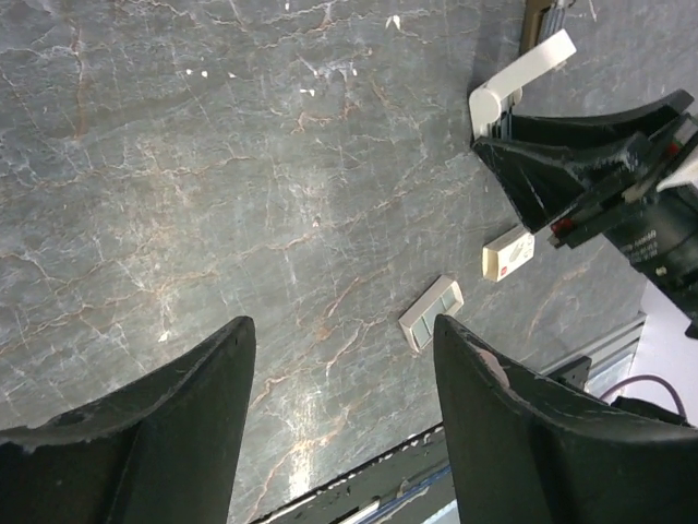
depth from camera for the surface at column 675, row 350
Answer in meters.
0.746 m
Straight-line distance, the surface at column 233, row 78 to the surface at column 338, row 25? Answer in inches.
2.7 in
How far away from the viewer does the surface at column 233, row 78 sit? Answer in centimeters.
22.6 cm
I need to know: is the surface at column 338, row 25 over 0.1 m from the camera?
yes
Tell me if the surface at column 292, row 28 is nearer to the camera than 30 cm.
yes
